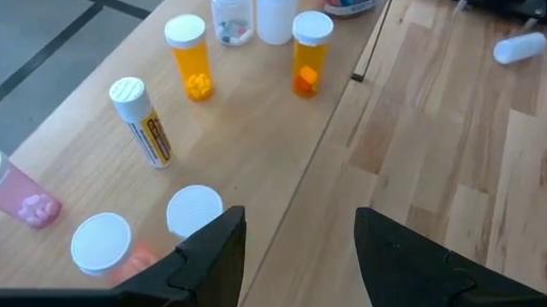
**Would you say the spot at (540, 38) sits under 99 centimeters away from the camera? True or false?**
true

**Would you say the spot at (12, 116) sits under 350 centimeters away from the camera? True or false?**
true

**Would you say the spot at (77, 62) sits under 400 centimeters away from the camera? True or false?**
true

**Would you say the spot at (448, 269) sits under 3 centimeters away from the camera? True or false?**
false

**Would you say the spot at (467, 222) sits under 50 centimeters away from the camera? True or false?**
true

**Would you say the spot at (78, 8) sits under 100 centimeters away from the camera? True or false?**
false

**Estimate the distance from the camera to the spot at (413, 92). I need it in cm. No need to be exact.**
47 centimeters

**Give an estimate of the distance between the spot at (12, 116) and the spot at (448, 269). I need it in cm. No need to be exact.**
189 centimeters

